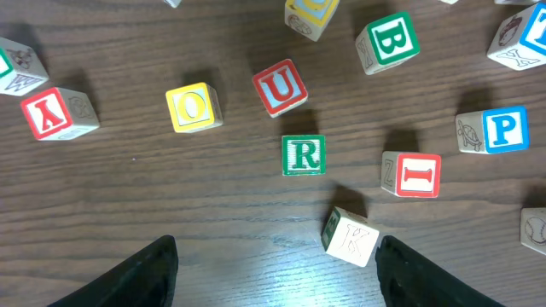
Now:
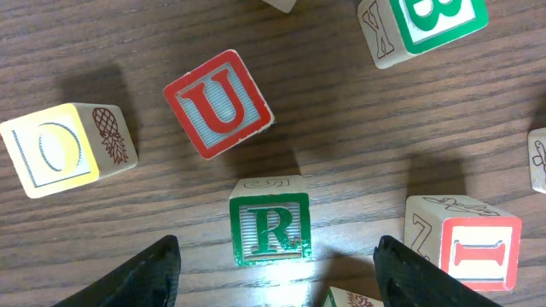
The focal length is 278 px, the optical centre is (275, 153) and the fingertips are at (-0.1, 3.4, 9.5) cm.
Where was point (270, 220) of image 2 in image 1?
[303, 149]
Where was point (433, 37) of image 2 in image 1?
[392, 57]
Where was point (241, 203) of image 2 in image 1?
[289, 139]
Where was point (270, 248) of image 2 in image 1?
[303, 166]
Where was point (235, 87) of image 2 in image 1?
[289, 78]
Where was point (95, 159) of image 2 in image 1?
[212, 112]
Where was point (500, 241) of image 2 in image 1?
[429, 169]
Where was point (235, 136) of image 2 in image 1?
[287, 103]
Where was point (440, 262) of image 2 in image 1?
[396, 180]
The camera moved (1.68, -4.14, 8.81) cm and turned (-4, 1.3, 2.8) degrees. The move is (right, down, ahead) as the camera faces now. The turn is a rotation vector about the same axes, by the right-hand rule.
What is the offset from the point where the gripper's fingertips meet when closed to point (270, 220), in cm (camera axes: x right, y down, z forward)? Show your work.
In image 1: (303, 149)
Lens distortion: small
Without the rotation = (303, 149) rotated by (4, -1.3, -2.8) degrees = (296, 128)
Disparity in y = 128 - 220 = -92 px
Pixels from centre = 128 - 153 = -25 px
Depth = (focal length · move down - pixels from centre · move ahead) / disparity = (278 · (-4.14) - (-25) · 8.81) / (-92) = (-1150.92 - (-220.25)) / (-92) = -930.67 / (-92) = 10.1 cm
Right of the camera = (x - centre x) · depth / focal length = (270 - 275) · 10.1 / 278 = -0.2 cm
Down from the camera = (y - centre y) · depth / focal length = (220 - 153) · 10.1 / 278 = 2.4 cm
From the fingertips = (right, down, depth) - fingertips = (-0.2, 2.4, 10.1) - (-0.1, 3.4, 9.5) = (-0.1, -1.0, 0.6) cm
Would closing now pinch that exact spot? maybe
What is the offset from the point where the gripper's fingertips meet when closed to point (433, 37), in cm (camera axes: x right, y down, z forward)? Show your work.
In image 1: (392, 57)
Lens distortion: small
Without the rotation = (392, 57) rotated by (4, -1.3, -2.8) degrees = (382, 30)
Disparity in x = 382 - 433 = -51 px
Pixels from centre = 382 - 275 = 107 px
Depth = (focal length · move right - pixels from centre · move ahead) / disparity = (278 · 1.68 - 107 · 8.81) / (-51) = (467.04 - 942.67) / (-51) = -475.63 / (-51) = 9.3 cm
Right of the camera = (x - centre x) · depth / focal length = (433 - 275) · 9.3 / 278 = 5.3 cm
Down from the camera = (y - centre y) · depth / focal length = (37 - 153) · 9.3 / 278 = -3.9 cm
From the fingertips = (right, down, depth) - fingertips = (5.3, -3.9, 9.3) - (-0.1, 3.4, 9.5) = (5.4, -7.3, -0.2) cm
Would closing now pinch that exact spot? no
